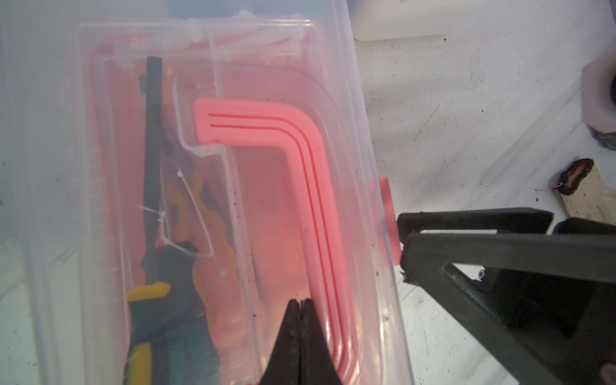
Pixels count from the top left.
1. What's the range from the camera to the spot at (549, 156)? A rough figure will do. Tell me briefly.
11 inches from the camera.
2. If I drew a straight line from the spot at (353, 345) to the spot at (534, 145), how long would it be? A rough figure will do. Tell me briefly.
Best guess: 14 inches.
3. Estimate depth: the spot at (388, 129). A rough figure will do. Tell me briefly.
9 inches.
4. Relative to the camera, is the spot at (353, 345) nearer than the spot at (446, 125)? Yes or no?
yes
5. Estimate the camera's range to the spot at (534, 145). A rough figure will do. Tell me briefly.
11 inches from the camera.
6. Distance of the spot at (549, 195) from the lens? A rough figure will do. Tell me briefly.
The camera is 11 inches from the spot at (549, 195).
